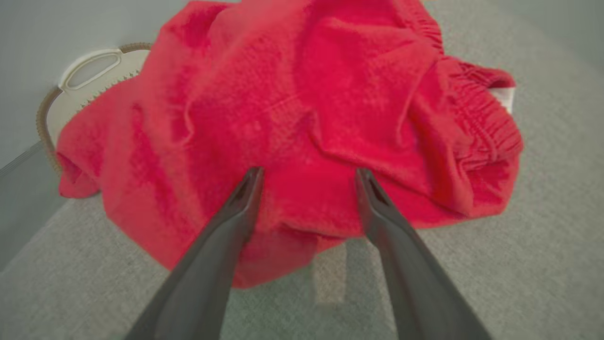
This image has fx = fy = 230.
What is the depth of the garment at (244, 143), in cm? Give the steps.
True size ≈ 23.8 cm
Endpoints: (55, 148), (522, 138)
Size in pixels = √((522 − 55)² + (148 − 138)²) = 467 px
Distance = focal length × true size / size in pixels = 230 × 23.8 / 467 = 11.7 cm
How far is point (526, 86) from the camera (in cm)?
15.5
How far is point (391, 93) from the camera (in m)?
0.100
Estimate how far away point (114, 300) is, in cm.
10.8
